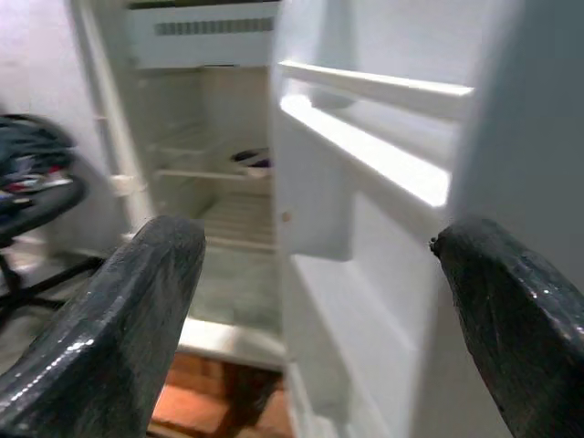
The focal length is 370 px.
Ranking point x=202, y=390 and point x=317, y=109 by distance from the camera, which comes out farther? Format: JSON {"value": "point x=202, y=390"}
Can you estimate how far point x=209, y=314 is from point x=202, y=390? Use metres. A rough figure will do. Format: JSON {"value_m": 0.20}
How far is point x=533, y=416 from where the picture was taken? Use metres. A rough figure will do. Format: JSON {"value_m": 0.07}
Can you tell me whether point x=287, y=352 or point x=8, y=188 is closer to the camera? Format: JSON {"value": "point x=287, y=352"}
